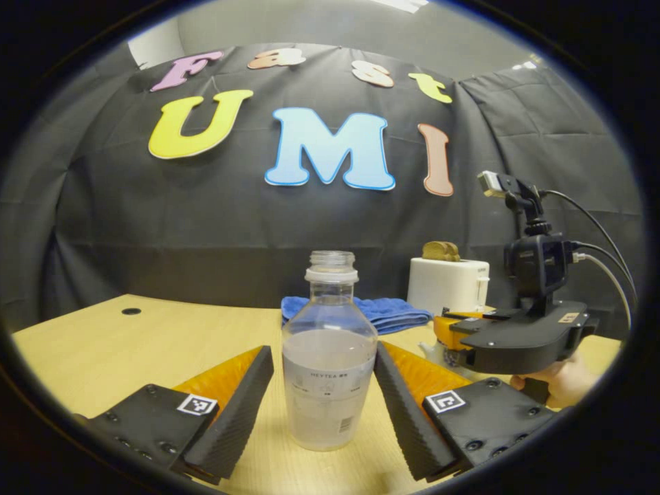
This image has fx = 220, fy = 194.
Estimate how far from the lens the surface at (373,216) is. Give it in centimeters. Leave out the unit.
Answer:
58.5
How far away does the surface at (340,276) sit from the point where this was shot (centimeters)? Leave out the unit.
Answer:
13.3
Depth of the surface at (387,100) minus depth of the surface at (466,290) (centimeters)? Leave out the unit.
Answer:
21.3
How far is the surface at (340,276) away from the surface at (238,163) (centimeters)? Leave out the unit.
Answer:
54.9
Estimate the camera's range to the surface at (262,221). Give it in centimeters. Leave out the unit.
Answer:
53.6
How far is the surface at (233,225) from where the picture was taken (centimeters)? Leave out the unit.
Answer:
52.5
What's the camera's distance to the surface at (238,163) (centimeters)? Leave out the unit.
Answer:
52.7
How far is the surface at (262,221) away from the surface at (387,100) (centimeters)? Leave out the unit.
Answer:
67.7
